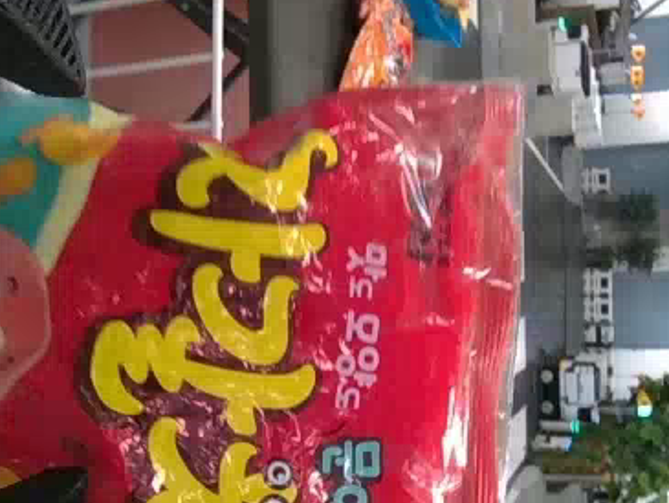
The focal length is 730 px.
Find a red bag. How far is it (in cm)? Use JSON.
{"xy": [270, 366], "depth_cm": 18.4}
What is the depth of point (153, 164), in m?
0.193
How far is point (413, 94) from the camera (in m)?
0.224
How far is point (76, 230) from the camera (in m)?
0.187
